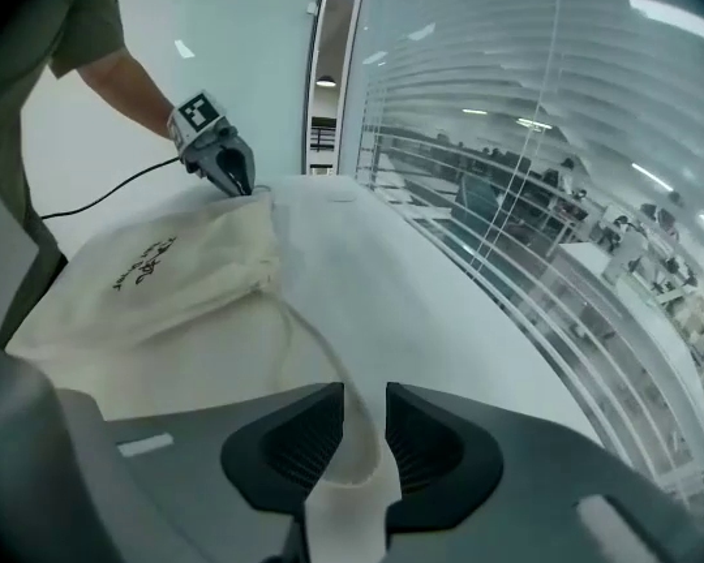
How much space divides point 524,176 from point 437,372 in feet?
0.727

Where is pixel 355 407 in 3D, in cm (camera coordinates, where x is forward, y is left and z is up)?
(11.0, -0.1, -7.8)

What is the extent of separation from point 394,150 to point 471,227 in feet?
0.839

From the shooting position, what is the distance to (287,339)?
14.3 cm

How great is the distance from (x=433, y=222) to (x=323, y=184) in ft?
0.930

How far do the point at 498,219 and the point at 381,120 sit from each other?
377mm

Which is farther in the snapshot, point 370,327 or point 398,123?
point 398,123

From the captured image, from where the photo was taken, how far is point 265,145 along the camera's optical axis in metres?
1.223

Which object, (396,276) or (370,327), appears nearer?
(370,327)

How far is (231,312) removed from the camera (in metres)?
0.154

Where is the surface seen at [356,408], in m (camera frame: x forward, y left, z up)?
(0.109, -0.002, -0.079)

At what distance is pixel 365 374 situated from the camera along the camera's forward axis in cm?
12.7

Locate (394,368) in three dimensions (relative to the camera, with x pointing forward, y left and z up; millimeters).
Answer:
(132, -30, -63)

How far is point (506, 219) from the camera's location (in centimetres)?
18.4

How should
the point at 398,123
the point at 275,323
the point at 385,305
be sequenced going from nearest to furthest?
the point at 275,323 < the point at 385,305 < the point at 398,123

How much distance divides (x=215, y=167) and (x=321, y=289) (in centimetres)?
29.4

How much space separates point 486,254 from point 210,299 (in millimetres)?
296

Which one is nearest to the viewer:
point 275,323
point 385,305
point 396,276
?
point 275,323

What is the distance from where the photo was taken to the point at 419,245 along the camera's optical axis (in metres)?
0.274

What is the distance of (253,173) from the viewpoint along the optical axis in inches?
12.84

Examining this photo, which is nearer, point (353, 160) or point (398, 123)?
point (398, 123)

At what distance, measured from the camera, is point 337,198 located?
376 mm

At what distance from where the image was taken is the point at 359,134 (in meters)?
0.502
